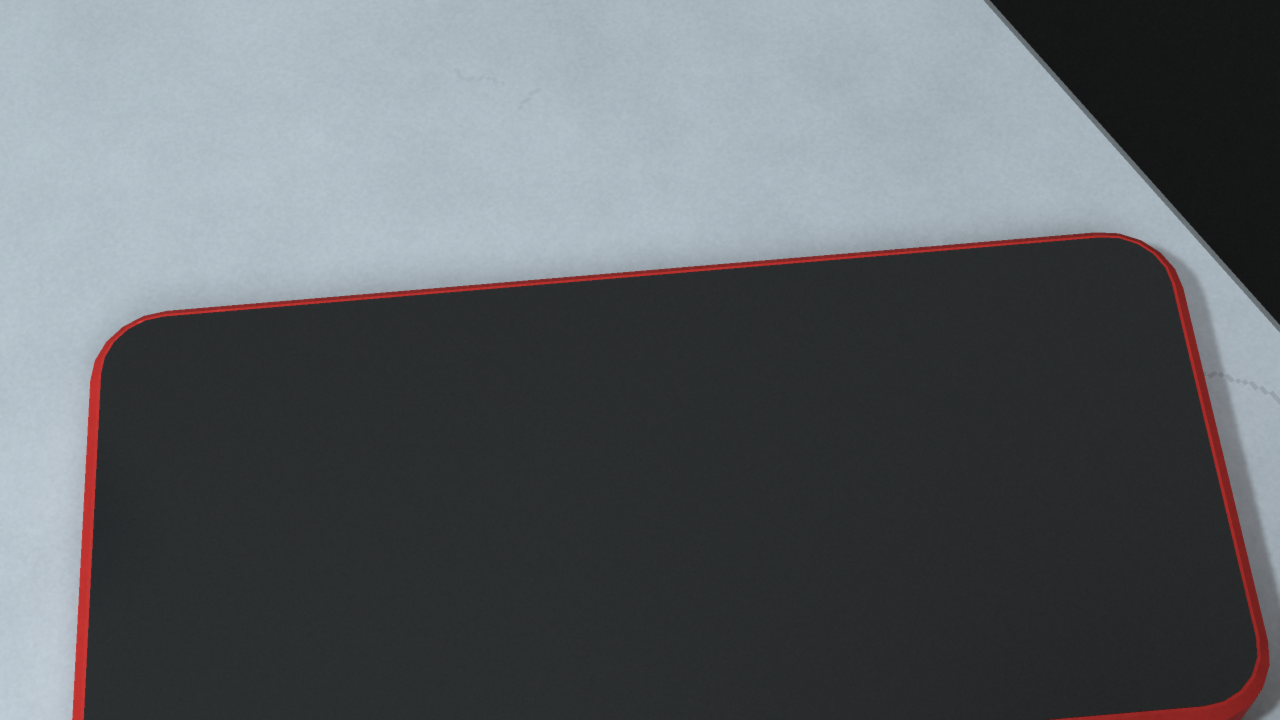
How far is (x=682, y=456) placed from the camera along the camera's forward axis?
12.00 inches

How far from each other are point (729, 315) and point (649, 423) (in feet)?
0.069

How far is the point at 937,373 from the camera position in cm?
31.0

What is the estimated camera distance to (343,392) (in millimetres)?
312

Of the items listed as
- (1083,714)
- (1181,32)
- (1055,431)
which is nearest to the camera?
(1083,714)

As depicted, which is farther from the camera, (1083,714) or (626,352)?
(626,352)

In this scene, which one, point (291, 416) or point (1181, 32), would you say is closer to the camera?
point (291, 416)

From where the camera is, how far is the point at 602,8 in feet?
1.166

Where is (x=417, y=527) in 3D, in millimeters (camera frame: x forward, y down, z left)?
(301, 23, 31)

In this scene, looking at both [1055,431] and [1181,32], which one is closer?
[1055,431]

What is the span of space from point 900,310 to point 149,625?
115 millimetres

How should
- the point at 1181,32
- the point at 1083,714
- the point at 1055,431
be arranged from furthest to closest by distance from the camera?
the point at 1181,32, the point at 1055,431, the point at 1083,714

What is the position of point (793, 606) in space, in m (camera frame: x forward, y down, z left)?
(0.293, 0.033, -0.021)

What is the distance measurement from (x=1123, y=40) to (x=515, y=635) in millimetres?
808

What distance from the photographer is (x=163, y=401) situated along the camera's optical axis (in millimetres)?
312

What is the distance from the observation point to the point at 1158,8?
39.23 inches

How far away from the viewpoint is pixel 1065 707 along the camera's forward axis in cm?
28.5

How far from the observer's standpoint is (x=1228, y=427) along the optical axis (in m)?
0.314

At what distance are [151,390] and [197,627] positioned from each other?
1.51 inches

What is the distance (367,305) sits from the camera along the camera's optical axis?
0.319 metres

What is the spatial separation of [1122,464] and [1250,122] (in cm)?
71.4

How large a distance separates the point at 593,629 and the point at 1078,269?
0.295ft

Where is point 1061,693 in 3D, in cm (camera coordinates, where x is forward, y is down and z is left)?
(28.6, 4.4, -5.5)
